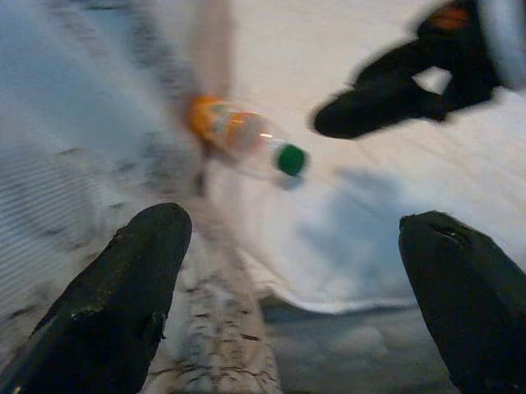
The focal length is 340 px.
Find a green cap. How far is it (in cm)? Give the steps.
Position in the image: (291, 158)
Edges: (277, 152), (303, 167)
Apparent size = √((303 - 277)² + (167 - 152)²) = 30 px
Actual size ≈ 2.9 cm
Depth = focal length · actual size / apparent size = 340 · 2.9 / 30 = 32.9 cm
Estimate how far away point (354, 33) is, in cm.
54.9
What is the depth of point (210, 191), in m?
0.38
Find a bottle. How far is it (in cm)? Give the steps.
Position in the image: (242, 133)
Edges: (231, 156), (263, 117)
Apparent size = √((263 - 231)² + (156 - 117)²) = 50 px
Actual size ≈ 5.8 cm
Depth = focal length · actual size / apparent size = 340 · 5.8 / 50 = 39.4 cm
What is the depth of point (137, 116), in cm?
24.1
